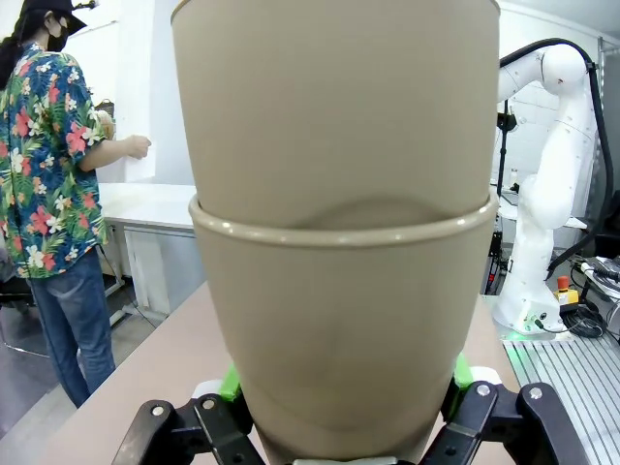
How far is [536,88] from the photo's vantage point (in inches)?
106.88

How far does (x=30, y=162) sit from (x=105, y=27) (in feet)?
8.117

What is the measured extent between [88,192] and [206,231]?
3.368 feet

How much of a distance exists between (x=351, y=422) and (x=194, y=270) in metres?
2.493

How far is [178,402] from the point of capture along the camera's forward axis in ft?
1.334

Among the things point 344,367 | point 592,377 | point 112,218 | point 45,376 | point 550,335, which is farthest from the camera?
point 45,376

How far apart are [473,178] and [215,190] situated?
2.02 inches

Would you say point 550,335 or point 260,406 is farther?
point 550,335

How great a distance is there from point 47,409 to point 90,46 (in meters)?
2.862

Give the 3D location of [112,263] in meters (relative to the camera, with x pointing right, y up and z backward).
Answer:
(-1.581, -0.197, -2.467)

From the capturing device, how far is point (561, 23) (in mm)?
2619

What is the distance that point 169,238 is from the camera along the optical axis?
208.2cm

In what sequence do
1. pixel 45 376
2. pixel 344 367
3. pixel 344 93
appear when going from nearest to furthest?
pixel 344 93
pixel 344 367
pixel 45 376

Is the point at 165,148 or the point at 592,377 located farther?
the point at 165,148

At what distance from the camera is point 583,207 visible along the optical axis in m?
2.860

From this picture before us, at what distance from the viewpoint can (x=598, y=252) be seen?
2.237m

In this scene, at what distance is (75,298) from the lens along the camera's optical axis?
88.0 centimetres

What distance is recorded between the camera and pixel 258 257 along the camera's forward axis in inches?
2.59

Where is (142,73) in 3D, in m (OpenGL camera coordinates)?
(-0.943, 0.921, -1.641)

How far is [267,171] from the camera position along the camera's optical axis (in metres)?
0.060

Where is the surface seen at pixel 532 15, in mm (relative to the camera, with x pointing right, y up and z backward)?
(2353, 2402, -2667)

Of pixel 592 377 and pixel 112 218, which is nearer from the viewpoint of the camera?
pixel 592 377

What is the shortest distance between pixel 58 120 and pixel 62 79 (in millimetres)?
111
